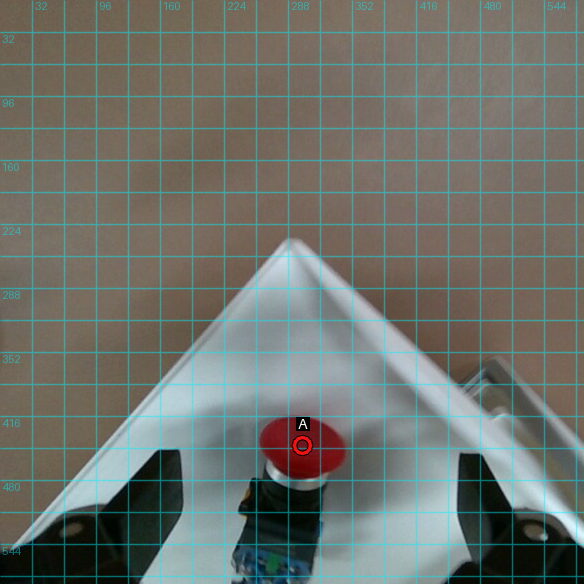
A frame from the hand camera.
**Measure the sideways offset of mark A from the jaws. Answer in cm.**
1.2 cm left

